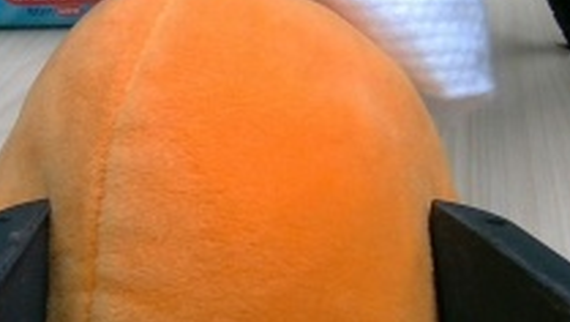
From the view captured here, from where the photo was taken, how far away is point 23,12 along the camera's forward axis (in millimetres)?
296

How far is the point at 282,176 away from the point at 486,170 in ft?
0.628

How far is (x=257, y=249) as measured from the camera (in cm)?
7.3

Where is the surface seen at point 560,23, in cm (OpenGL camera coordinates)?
(13.7, 6.9, -33.1)

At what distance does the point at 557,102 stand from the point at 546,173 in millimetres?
52

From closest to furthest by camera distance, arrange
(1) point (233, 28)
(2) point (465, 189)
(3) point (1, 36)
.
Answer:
1. (1) point (233, 28)
2. (2) point (465, 189)
3. (3) point (1, 36)

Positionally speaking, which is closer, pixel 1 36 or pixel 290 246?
pixel 290 246

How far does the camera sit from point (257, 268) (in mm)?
72

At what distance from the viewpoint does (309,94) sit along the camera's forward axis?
0.088 meters

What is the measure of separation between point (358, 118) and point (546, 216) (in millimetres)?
170

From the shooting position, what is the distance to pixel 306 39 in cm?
9.4

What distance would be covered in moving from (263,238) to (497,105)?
237 mm

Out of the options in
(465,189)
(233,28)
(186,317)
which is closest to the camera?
(186,317)

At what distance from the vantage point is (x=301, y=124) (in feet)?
0.275

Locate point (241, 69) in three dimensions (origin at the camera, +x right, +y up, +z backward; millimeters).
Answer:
(-7, 13, -86)

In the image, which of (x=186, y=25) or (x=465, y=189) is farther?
(x=465, y=189)

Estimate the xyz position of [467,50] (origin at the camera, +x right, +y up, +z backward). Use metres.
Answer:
(0.042, 0.026, -0.152)

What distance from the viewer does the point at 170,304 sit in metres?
0.069

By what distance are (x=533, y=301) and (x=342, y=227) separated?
0.078 feet

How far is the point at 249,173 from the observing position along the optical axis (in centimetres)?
7.7

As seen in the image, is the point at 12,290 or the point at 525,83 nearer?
the point at 12,290

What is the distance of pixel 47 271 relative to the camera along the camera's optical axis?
79 millimetres
